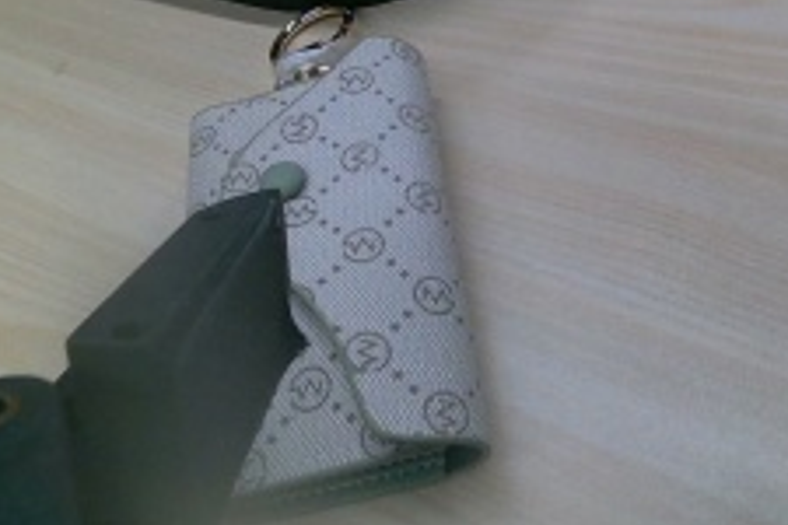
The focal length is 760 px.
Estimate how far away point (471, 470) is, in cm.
15.2
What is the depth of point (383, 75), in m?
0.19
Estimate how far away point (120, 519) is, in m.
0.07
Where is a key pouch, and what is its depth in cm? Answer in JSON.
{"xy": [376, 421], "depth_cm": 13.3}
